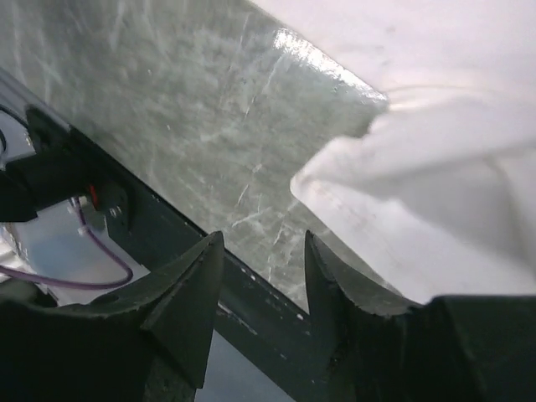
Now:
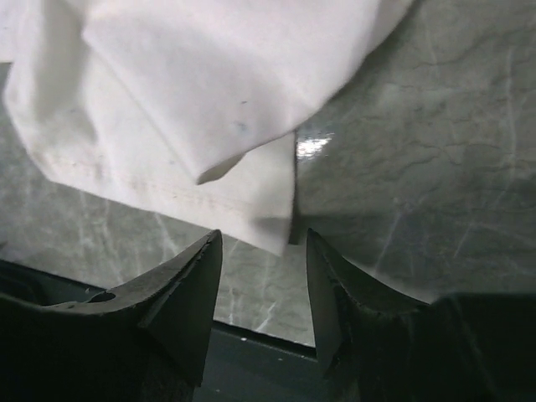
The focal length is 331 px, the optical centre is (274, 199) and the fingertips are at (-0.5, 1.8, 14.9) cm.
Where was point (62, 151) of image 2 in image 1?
[337, 188]
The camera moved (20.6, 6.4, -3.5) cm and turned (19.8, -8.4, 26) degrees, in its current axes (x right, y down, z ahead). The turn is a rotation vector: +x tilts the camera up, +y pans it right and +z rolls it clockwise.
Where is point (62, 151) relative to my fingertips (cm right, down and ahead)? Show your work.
Same point in image 1: (337, 188)
Lens distortion: small
Without the rotation = (337, 188) rotated by (-19.8, 8.4, -26) degrees = (406, 263)
Shift in x = 406 - 62 = 344 px
Pixels from centre = 406 - 274 = 132 px
Depth = (focal length · move right - pixels from centre · move ahead) / shift = (331 · 20.6 - 132 · (-3.5)) / 344 = (6818.6 - (-462)) / 344 = 7280.6 / 344 = 21.2 cm
Right of the camera ≈ -13.8 cm
Down from the camera ≈ -3.1 cm
Offset = (right, down, depth) - fingertips = (-13.8, -3.1, 21.2) - (-0.5, 1.8, 14.9) = (-13.3, -4.9, 6.3) cm
Would the fingertips close on that exact spot? no
